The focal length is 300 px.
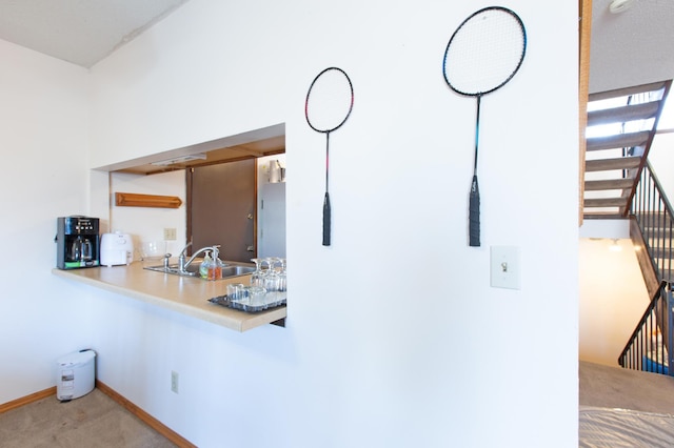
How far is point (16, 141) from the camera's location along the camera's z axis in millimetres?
2105

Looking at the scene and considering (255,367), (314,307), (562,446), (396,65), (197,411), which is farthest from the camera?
(197,411)

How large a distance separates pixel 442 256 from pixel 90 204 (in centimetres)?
274

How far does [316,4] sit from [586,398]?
2.97 meters

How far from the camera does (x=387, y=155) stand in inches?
39.4

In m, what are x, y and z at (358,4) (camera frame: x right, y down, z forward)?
(0.08, -0.78, 1.06)

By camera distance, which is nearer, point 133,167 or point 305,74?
point 305,74

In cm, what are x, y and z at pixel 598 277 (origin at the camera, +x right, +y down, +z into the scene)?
(434, 88, 495)

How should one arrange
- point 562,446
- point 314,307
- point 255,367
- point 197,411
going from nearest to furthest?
point 562,446 → point 314,307 → point 255,367 → point 197,411

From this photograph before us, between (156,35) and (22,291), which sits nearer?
(156,35)

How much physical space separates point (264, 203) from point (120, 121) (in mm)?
1218

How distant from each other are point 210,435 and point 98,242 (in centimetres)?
166

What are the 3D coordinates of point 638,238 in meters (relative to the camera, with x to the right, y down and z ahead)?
(3.67, 0.17, 3.63)

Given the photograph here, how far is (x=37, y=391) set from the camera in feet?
7.26

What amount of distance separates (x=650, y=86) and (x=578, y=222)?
2.90 metres

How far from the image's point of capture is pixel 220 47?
4.82 feet

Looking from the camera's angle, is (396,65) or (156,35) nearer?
(396,65)

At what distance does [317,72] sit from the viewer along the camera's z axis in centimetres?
116

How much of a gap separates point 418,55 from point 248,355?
143cm

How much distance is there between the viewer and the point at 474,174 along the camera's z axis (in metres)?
0.84

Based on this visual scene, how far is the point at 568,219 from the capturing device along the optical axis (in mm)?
732

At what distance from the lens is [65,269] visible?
2143 mm

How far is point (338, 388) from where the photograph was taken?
43.8 inches
